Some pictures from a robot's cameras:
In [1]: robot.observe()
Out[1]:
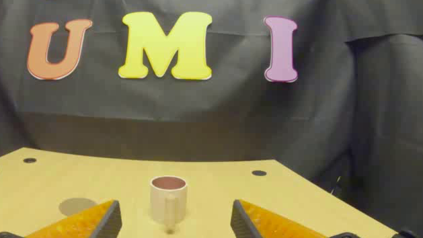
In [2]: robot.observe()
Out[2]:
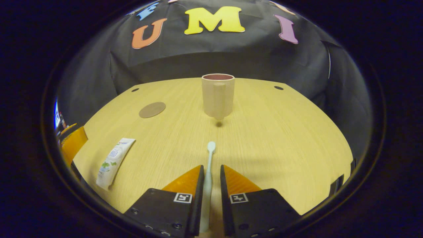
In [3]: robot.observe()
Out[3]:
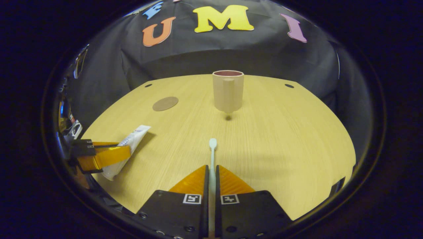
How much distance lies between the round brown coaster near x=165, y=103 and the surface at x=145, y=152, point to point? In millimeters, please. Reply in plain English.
I'd say 207 millimetres.
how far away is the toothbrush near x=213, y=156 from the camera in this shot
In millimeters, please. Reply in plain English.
I'd say 164 millimetres.
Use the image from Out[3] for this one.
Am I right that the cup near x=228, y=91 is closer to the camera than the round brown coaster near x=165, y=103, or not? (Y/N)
Y
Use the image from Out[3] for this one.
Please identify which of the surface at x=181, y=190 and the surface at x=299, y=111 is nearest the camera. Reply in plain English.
The surface at x=181, y=190 is closer.
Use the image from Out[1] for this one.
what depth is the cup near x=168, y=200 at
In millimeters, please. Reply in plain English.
About 360 millimetres.
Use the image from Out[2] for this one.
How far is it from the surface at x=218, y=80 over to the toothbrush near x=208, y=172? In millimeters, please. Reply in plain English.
Around 180 millimetres, point to point.
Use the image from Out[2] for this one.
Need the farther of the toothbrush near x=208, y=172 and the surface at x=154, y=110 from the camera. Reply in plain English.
The surface at x=154, y=110 is deeper.
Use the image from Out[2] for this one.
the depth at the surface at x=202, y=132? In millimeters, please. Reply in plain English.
Maybe 220 millimetres.
